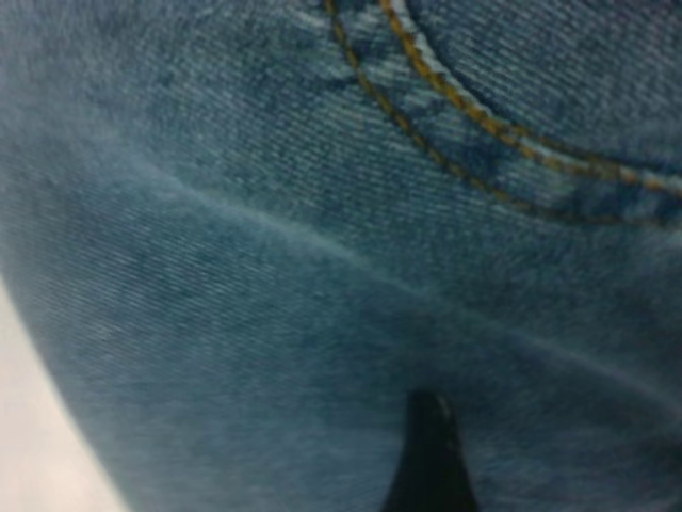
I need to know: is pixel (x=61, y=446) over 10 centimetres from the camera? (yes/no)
Yes.

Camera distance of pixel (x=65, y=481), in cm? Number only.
23.2

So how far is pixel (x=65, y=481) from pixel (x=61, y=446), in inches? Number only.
0.7

